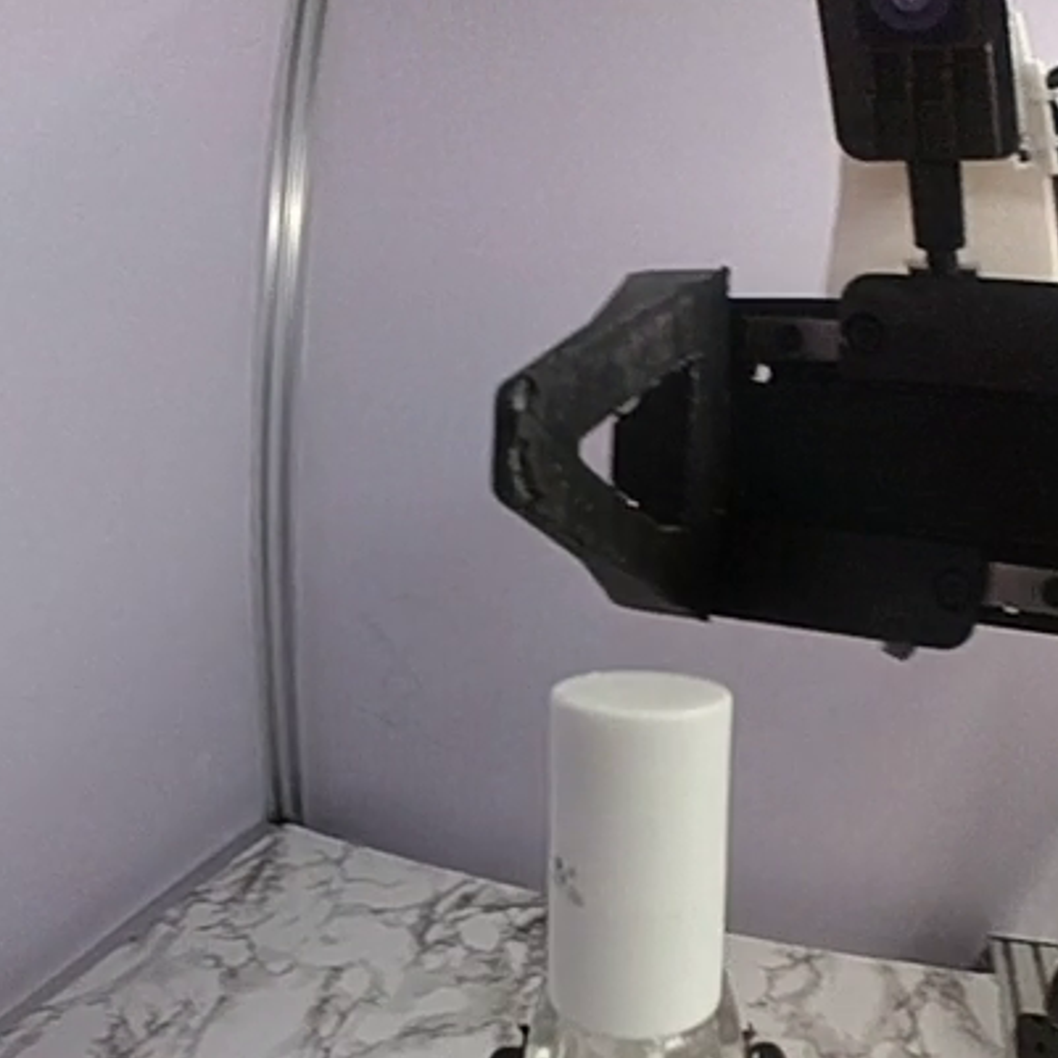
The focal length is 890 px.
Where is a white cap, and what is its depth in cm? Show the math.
Position in the image: (639, 742)
Endpoints: (549, 852), (723, 858)
Size in pixels = √((723 - 549)² + (858 - 852)²) = 174 px
Actual size ≈ 1.5 cm
Distance from the camera = focal length · actual size / size in pixels = 890 · 1.5 / 174 = 7.7 cm
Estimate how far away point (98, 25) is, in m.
0.478
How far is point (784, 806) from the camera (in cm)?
77.1
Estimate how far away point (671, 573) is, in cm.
15.3
